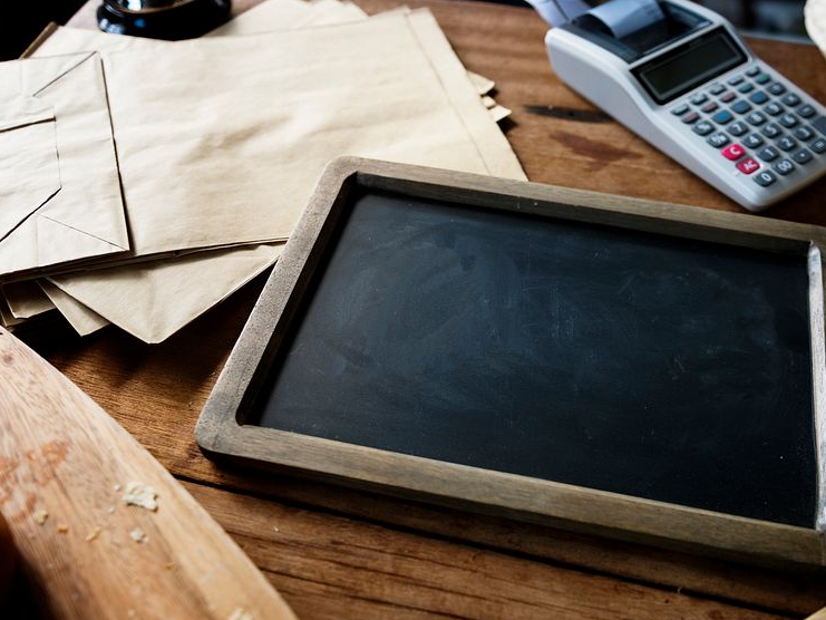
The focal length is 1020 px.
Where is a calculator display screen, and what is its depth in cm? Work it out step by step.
Pixel: (689, 65)
Edge pixels: (641, 85), (737, 44)
Apparent span = √((737 − 641)² + (85 − 44)²) = 104 px
Physical span ≈ 7.2 cm
Depth = focal length × physical span / apparent span = 1020 × 7.2 / 104 = 70.6 cm
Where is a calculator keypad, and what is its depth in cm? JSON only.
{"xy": [767, 120], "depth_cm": 67.8}
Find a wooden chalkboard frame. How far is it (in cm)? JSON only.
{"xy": [536, 493], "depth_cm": 50.5}
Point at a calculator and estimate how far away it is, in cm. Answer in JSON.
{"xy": [699, 96], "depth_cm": 69.1}
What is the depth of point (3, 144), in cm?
63.7
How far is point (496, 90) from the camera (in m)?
0.739
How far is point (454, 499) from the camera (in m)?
0.508
